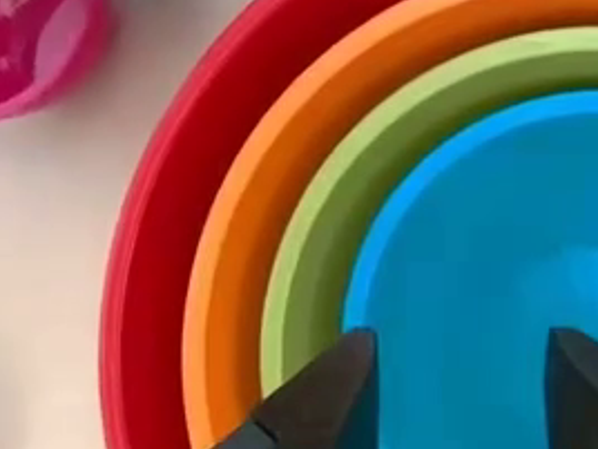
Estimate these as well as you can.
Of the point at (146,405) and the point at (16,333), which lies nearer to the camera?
Looks like the point at (146,405).
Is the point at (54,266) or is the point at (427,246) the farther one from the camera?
The more distant is the point at (54,266).
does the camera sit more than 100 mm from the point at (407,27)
Yes.
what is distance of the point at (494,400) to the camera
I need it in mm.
Its depth is about 239 mm.
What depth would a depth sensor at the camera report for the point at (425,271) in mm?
I'd estimate 241 mm.
